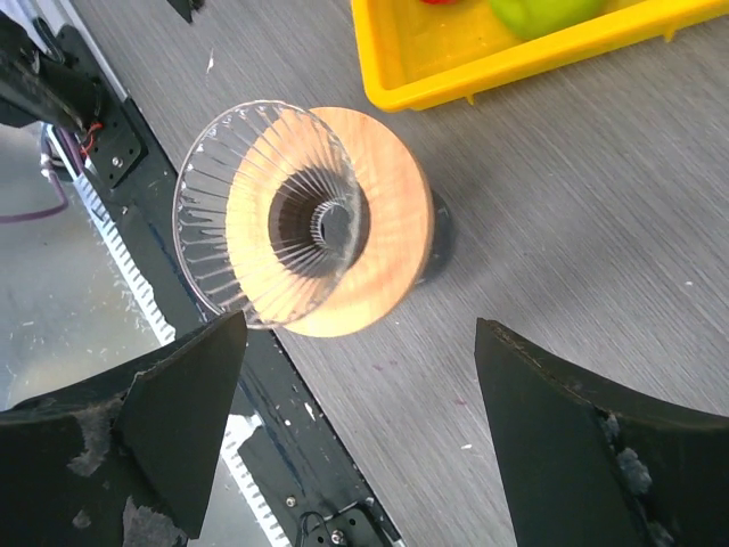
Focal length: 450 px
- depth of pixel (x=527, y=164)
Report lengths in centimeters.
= 32
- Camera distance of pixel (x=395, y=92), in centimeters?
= 30
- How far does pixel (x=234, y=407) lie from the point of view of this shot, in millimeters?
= 436
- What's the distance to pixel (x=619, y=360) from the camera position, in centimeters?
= 30
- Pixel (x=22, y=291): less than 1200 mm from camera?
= Yes.
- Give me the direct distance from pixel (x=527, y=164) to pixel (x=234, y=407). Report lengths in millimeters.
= 343
